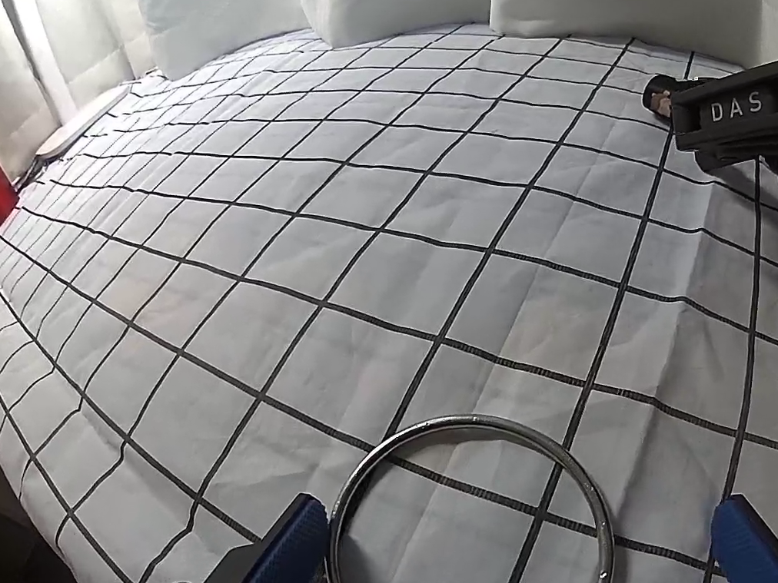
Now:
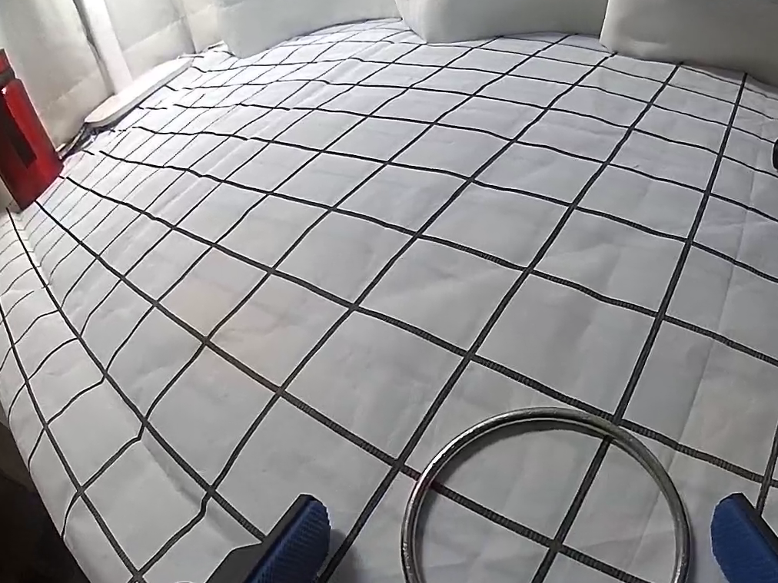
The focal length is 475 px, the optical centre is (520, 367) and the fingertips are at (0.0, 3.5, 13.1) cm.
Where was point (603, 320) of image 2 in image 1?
[437, 262]
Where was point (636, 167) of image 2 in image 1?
[495, 131]
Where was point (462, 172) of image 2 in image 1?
[339, 157]
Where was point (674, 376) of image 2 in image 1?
[496, 300]
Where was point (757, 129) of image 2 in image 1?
[630, 84]
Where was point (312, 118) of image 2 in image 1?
[226, 129]
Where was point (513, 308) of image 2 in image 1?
[362, 262]
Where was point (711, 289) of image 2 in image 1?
[545, 224]
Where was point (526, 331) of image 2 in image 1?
[369, 280]
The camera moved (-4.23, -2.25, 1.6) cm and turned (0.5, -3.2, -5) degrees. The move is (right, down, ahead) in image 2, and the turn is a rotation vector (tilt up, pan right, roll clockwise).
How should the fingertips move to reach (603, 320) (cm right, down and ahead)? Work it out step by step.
Same point in image 1: (437, 262)
Lens distortion: small
With the camera's turn undone = (437, 262) rotated by (-0.5, 3.2, 5) degrees = (473, 262)
Shift in x = 473 - 603 = -130 px
Pixels from centre = 473 - 520 = -47 px
Depth = (focal length * move right - pixels from centre * move ahead) / shift = (475 * (-4.23) - (-47) * 1.6) / (-130) = (-2009.25 - (-75.2)) / (-130) = -1934.05 / (-130) = 14.9 cm
Right of the camera = (x - centre x) * depth / focal length = (603 - 520) * 14.9 / 475 = 2.6 cm
Down from the camera = (y - centre y) * depth / focal length = (320 - 367) * 14.9 / 475 = -1.5 cm
From the fingertips = (right, down, depth) - fingertips = (2.6, -1.5, 14.9) - (0.0, 3.5, 13.1) = (2.6, -5.0, 1.8) cm
Would the fingertips close on that exact spot? no
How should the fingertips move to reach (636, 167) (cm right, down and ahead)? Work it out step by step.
Same point in image 1: (495, 131)
Lens distortion: too large to triangulate
Depth by eye ~ 19.3 cm
Right of the camera ~ 5.2 cm
Down from the camera ~ -8.9 cm
From the fingertips = (right, down, depth) - fingertips = (5.2, -8.9, 19.3) - (0.0, 3.5, 13.1) = (5.2, -12.4, 6.2) cm
Would the fingertips close on that exact spot? no
